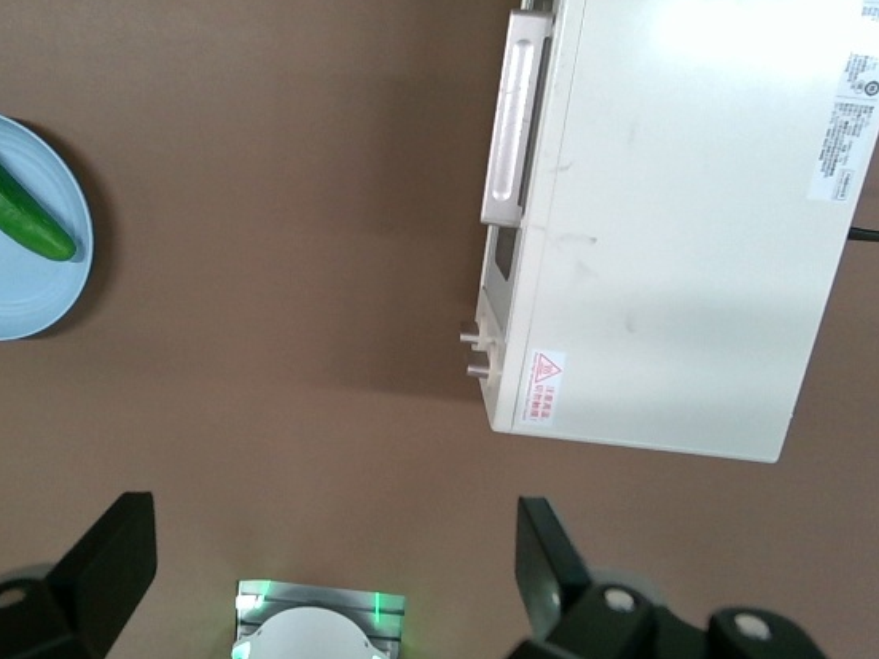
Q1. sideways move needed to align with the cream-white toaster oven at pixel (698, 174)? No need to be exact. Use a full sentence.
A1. The sideways correction needed to align the end effector with the cream-white toaster oven at pixel (698, 174) is 201 mm to the right.

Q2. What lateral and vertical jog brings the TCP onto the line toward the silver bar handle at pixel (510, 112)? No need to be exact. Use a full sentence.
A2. The in-plane displacement between the gripper axis and the silver bar handle at pixel (510, 112) amounts to 87 mm to the right and 132 mm up.

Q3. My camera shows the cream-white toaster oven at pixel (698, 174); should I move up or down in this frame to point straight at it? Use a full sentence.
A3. To line up on the cream-white toaster oven at pixel (698, 174), the camera view shows the gripper should go up.

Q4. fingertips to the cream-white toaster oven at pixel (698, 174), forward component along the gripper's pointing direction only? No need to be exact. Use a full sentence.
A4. Counting only the direction the gripper points, the cream-white toaster oven at pixel (698, 174) is ahead of the jaw tips by 236 mm.

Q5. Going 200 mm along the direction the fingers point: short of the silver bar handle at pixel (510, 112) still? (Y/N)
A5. Y

